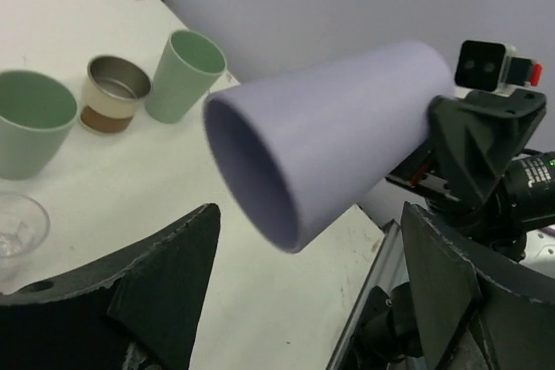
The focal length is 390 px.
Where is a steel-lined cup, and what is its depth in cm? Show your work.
Pixel: (117, 85)
Edge pixels: (106, 132), (123, 59)
Span in pixels = √((123 − 106)² + (132 − 59)²) = 75 px
Physical span ≈ 10.0 cm
Distance = focal length × physical span / span in pixels = 390 × 10.0 / 75 = 52.0 cm
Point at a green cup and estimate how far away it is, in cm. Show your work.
Pixel: (38, 108)
Edge pixels: (39, 73), (39, 171)
Span in pixels = 171 − 73 = 98 px
Physical span ≈ 10.5 cm
Distance = focal length × physical span / span in pixels = 390 × 10.5 / 98 = 41.8 cm
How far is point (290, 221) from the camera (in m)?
0.196
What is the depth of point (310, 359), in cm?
52.9
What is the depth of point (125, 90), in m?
0.530
